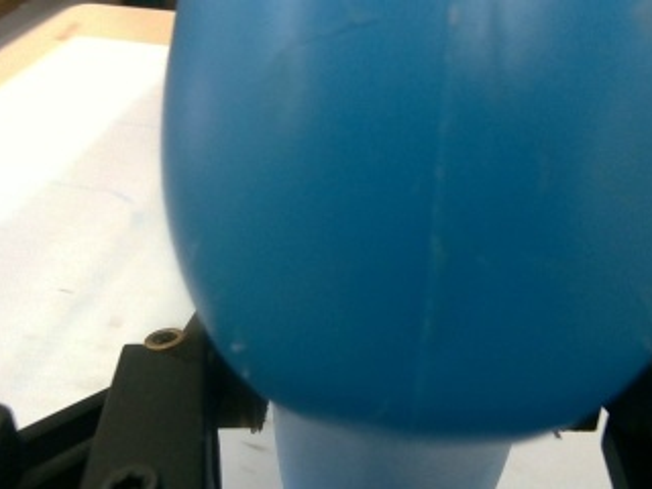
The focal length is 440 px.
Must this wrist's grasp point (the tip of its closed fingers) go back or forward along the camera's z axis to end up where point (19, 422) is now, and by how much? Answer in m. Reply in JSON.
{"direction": "forward", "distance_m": 0.086}

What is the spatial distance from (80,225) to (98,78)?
0.18 metres

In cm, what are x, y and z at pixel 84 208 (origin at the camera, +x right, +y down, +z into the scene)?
(-15.3, -2.3, 28.7)

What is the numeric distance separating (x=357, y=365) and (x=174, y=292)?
20.2cm

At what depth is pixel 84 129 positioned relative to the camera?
34.5cm

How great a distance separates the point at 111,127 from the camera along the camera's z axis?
34.5cm

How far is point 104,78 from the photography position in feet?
1.30

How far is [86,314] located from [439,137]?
0.24 metres

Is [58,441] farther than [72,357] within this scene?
No

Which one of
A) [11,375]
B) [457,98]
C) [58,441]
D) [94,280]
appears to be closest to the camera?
[457,98]

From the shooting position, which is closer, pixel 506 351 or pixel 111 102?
pixel 506 351

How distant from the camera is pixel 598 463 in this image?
0.18m

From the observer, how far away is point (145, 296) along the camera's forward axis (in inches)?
9.47

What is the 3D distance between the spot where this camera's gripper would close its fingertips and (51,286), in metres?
0.21

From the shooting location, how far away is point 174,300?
238mm

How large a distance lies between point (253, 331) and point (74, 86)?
1.351ft

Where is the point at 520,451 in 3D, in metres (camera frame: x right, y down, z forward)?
(0.082, 0.087, 0.182)

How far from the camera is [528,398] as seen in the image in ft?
0.19

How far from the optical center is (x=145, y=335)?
22.5 cm

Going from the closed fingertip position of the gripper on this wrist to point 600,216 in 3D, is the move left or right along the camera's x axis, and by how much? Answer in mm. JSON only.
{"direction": "right", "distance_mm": 17}

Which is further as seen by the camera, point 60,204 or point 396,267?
point 60,204

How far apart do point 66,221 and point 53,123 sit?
0.12 m

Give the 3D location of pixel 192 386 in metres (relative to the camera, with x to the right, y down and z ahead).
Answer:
(-0.020, 0.021, 0.067)

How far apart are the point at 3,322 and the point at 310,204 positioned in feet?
0.81

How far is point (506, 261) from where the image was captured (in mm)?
52

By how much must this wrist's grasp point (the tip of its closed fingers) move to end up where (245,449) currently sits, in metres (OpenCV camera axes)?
(-0.049, 0.079, 0.074)

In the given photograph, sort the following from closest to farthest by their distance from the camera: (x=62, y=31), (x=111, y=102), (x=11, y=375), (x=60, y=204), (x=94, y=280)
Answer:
(x=11, y=375) → (x=94, y=280) → (x=60, y=204) → (x=111, y=102) → (x=62, y=31)
